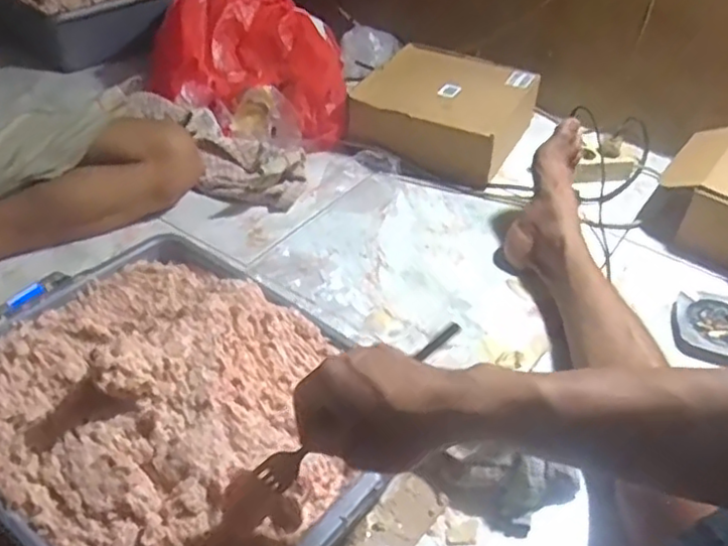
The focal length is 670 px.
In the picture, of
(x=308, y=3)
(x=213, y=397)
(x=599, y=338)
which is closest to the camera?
(x=213, y=397)

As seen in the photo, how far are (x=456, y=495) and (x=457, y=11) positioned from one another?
95.0 centimetres

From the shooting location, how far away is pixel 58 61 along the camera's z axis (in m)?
1.318

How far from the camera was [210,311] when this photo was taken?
634 mm

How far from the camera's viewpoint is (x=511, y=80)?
1.148 meters

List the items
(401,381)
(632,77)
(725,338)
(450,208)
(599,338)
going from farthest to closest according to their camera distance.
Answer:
1. (632,77)
2. (450,208)
3. (725,338)
4. (599,338)
5. (401,381)

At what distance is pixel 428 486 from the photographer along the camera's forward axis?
2.199 feet

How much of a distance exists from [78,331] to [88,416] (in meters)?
0.118

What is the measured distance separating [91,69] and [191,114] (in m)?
0.363

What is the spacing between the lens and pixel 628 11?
1.044 metres

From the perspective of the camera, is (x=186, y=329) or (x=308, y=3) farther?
(x=308, y=3)

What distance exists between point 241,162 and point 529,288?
476 millimetres

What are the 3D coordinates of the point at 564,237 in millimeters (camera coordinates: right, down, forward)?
(265, -47, 869)

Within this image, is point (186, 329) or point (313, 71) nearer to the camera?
point (186, 329)

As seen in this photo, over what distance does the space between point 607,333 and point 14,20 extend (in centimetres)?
117.6

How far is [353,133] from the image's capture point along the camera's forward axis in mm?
1128

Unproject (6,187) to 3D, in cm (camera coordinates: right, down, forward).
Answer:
(-48.3, -11.5, 93.5)

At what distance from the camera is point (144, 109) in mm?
1155

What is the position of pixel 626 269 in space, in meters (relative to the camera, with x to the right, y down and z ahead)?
(0.380, -0.005, 0.945)

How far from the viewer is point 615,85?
1.172 m

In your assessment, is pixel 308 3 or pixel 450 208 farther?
pixel 308 3

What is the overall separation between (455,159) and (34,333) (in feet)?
2.186

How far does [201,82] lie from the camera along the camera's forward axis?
1.178 metres
